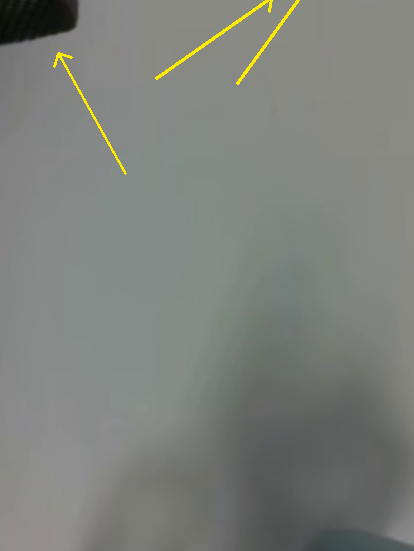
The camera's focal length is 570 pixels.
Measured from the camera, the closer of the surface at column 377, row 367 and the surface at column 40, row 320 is the surface at column 40, row 320.
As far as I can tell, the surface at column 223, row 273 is 0.406 meters from the camera.
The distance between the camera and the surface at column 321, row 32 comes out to 0.459 meters.
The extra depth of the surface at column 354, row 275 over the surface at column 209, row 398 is 0.061 meters.
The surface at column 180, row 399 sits 0.387 meters from the camera.
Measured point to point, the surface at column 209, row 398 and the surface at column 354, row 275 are 0.157 meters apart.
